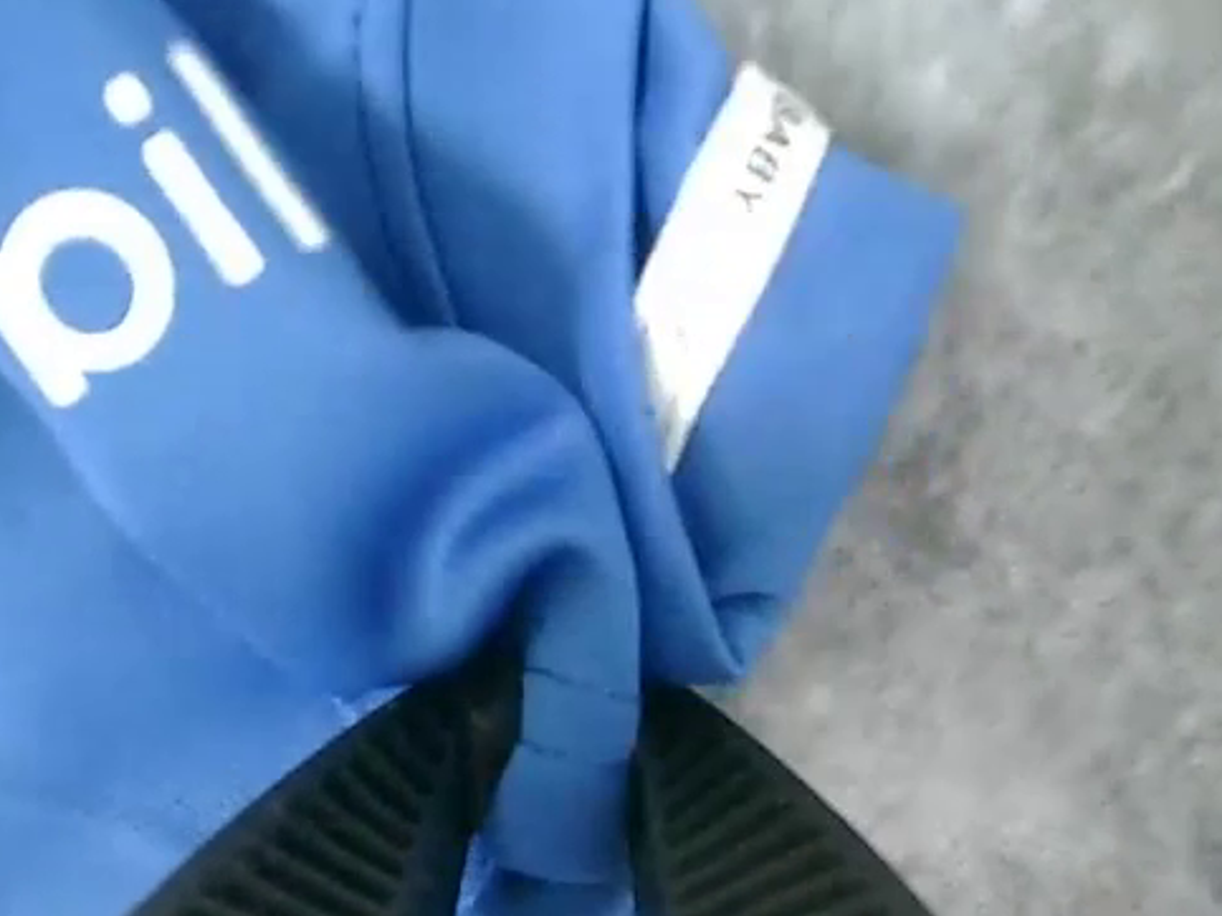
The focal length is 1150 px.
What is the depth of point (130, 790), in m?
0.139
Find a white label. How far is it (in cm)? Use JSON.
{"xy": [717, 244], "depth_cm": 11.6}
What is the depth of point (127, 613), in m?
0.133
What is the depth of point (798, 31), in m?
0.122
